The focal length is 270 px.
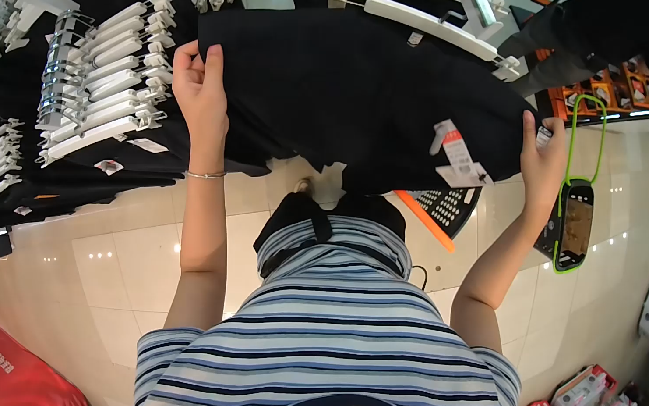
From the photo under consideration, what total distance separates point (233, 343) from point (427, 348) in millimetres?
176

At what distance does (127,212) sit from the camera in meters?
1.498

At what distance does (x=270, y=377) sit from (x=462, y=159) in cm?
36.6

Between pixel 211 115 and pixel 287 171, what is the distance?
1206mm

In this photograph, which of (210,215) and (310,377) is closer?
(310,377)

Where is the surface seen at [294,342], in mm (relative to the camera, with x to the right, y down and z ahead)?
(-25, 120, 209)

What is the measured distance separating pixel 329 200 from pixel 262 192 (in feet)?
1.251

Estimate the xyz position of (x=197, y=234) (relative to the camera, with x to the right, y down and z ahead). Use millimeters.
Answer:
(-160, 39, 313)

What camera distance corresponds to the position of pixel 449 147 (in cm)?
37.2

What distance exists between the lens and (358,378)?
0.182 metres

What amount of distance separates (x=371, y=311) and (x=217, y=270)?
0.226 meters

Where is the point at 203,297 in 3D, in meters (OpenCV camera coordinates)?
(-0.151, 0.117, 0.299)

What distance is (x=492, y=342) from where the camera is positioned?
0.277m

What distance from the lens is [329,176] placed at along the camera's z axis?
147.0cm

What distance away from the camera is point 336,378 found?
7.15 inches

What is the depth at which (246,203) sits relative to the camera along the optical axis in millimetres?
1493

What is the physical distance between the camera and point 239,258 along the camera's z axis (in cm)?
151.3

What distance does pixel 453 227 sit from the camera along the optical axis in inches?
34.85

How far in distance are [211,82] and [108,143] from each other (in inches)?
16.83
